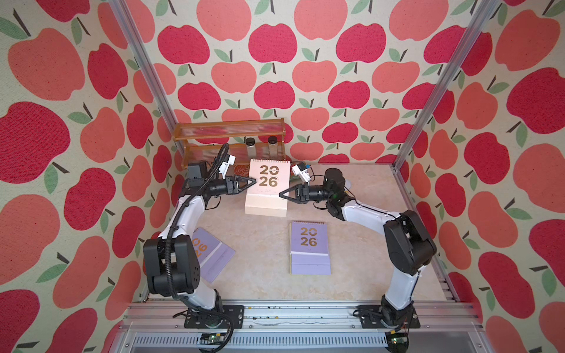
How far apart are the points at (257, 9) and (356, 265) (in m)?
1.018
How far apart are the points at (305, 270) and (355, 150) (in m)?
0.712
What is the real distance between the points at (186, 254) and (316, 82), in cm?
83.3
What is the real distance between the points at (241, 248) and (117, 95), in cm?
70.5
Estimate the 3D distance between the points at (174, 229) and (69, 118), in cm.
40.2
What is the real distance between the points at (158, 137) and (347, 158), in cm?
96.6
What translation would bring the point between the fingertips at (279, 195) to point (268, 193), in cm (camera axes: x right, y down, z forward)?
-3.9, -0.9, 0.2
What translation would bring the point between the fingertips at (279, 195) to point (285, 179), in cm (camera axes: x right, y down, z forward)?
2.1, -5.8, 1.6
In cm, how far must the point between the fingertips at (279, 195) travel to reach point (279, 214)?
6.9
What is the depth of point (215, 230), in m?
0.972
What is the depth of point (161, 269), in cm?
46.9
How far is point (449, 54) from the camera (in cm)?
82.7
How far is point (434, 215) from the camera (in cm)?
96.5
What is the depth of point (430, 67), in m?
0.873
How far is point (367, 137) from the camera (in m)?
1.137
